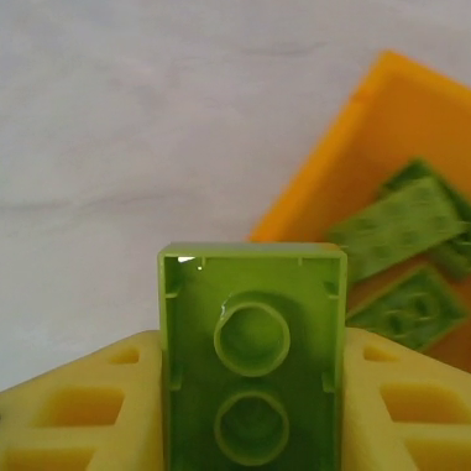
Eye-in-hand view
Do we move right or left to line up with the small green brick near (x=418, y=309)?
right
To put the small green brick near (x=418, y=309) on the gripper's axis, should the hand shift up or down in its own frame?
down
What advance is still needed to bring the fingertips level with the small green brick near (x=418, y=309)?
11.1 centimetres
